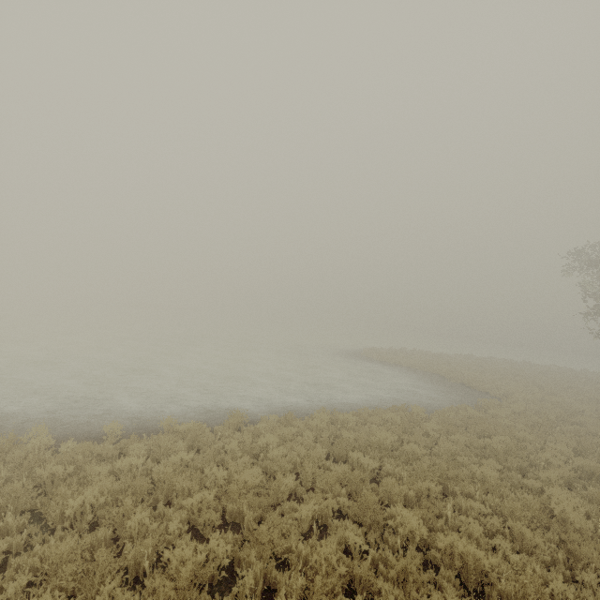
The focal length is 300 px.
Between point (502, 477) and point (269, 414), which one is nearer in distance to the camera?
point (502, 477)

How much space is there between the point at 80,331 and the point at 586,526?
34401 mm

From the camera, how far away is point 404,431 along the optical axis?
36.6 ft

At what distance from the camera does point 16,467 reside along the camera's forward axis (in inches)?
255

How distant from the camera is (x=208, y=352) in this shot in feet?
80.4

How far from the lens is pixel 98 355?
19.5m

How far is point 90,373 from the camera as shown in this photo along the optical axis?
15.5 metres

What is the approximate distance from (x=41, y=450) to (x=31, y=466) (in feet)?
2.94

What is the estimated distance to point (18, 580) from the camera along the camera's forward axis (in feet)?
13.3

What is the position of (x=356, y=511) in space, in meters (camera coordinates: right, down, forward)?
(1.19, 4.45, 6.31)

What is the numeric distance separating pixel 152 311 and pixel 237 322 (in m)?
17.0

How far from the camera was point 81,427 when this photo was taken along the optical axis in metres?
9.44

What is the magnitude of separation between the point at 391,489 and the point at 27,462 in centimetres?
816

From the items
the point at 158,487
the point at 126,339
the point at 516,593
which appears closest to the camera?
the point at 516,593

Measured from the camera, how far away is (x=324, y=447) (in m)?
9.27

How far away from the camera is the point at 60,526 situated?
201 inches

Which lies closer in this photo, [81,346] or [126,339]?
[81,346]

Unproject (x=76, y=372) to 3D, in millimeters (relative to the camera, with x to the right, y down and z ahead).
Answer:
(-11471, 3727, 15391)

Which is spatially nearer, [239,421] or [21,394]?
[239,421]

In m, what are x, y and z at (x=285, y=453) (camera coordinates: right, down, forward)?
(-0.41, 4.33, 8.48)

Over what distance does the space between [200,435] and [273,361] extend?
1467 cm

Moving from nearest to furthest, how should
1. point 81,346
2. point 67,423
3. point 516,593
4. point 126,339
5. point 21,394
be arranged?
point 516,593 < point 67,423 < point 21,394 < point 81,346 < point 126,339
